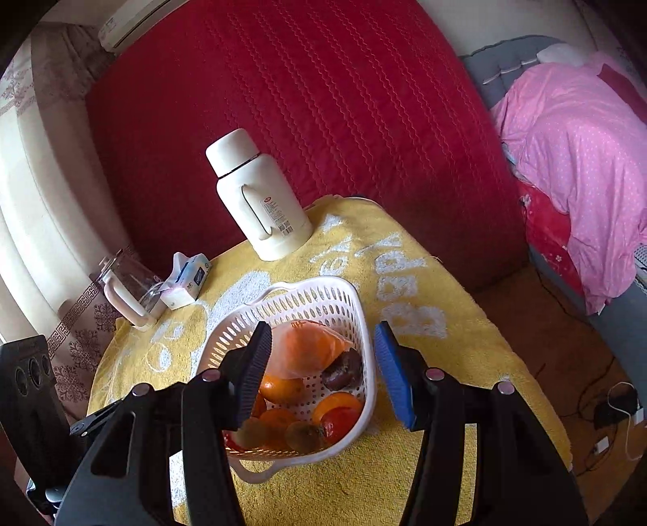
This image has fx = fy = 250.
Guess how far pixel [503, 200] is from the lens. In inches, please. Approx. 32.9 in
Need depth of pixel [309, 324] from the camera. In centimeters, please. Approx. 20.1 cm
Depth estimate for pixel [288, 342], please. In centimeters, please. Approx. 18.5 cm
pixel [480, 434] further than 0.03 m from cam Yes
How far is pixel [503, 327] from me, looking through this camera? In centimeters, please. Approx. 79.8 cm
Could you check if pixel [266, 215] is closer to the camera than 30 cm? No
